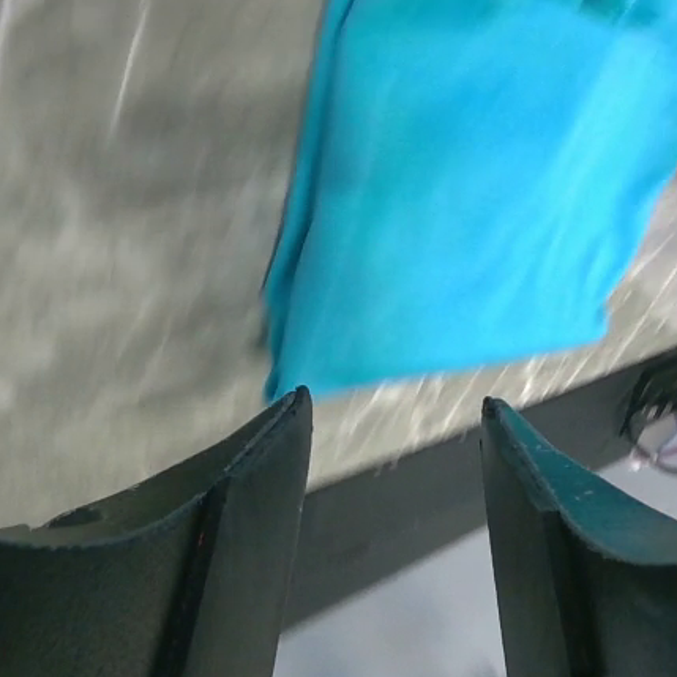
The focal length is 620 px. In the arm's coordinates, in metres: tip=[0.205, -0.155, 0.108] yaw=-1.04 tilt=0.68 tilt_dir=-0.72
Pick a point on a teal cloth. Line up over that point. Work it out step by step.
Teal cloth: pixel (508, 106)
Going straight down, the gripper lands at: (224, 235)
Gap right in the picture ~ 0.116 m
Gap up in the picture ~ 0.026 m
Picture right, in the arm's axes = (cos(yaw), sin(yaw)) = (cos(-1.04), sin(-1.04)) = (0.506, -0.862)
Picture up, in the arm's axes = (-sin(yaw), cos(yaw)) = (0.862, 0.506)
Move = gap right * picture right + gap up * picture up = 0.116 * (0.506, -0.862) + 0.026 * (0.862, 0.506) = (0.081, -0.087) m
New position = tip + move = (0.205, -0.155) + (0.081, -0.087) = (0.286, -0.242) m
Distance to move = sqrt(0.081**2 + (-0.087)**2) = 0.119 m
Lined up before the move (within 0.02 m)? 0.119 >= 0.02, so no
